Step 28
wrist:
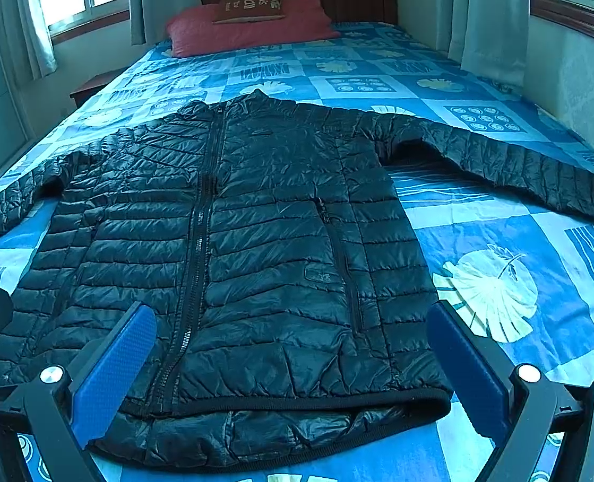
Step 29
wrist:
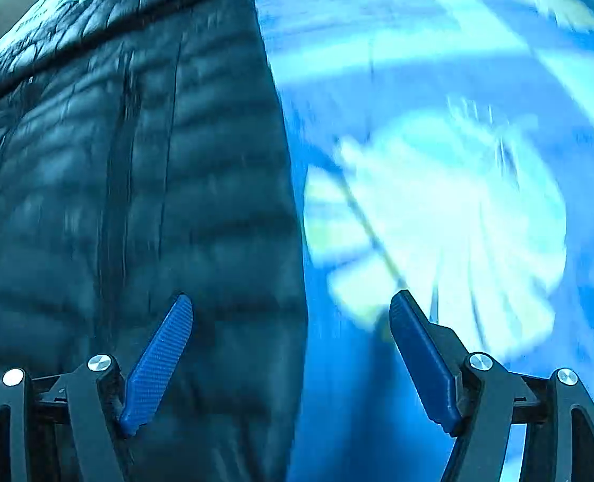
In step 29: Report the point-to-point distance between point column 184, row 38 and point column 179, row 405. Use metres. around 0.246 meters
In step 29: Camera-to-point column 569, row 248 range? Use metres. around 0.113 meters
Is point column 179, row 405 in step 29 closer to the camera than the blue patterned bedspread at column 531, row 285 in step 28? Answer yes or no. yes
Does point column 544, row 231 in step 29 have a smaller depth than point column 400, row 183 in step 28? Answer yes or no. yes
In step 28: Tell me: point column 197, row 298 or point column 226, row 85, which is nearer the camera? point column 197, row 298
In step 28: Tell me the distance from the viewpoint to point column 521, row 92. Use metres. around 0.649 meters
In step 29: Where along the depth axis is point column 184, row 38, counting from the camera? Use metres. around 0.209 meters
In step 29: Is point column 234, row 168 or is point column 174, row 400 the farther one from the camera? point column 234, row 168
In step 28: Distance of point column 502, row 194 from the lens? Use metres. around 0.408 meters
